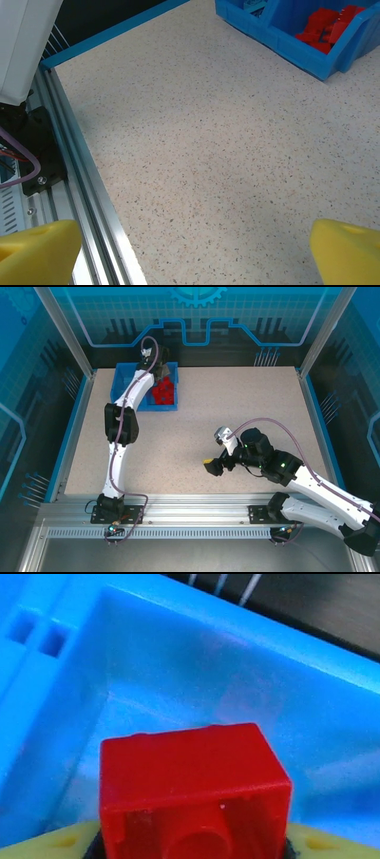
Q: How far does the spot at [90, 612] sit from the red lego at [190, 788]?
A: around 3.2 inches
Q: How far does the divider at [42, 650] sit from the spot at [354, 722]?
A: around 4.6 inches
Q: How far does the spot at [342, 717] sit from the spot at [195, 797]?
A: around 4.2 inches
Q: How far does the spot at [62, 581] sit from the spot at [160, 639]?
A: around 1.6 inches
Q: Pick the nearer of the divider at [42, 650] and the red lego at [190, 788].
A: the red lego
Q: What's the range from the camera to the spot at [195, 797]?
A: around 2.8 inches
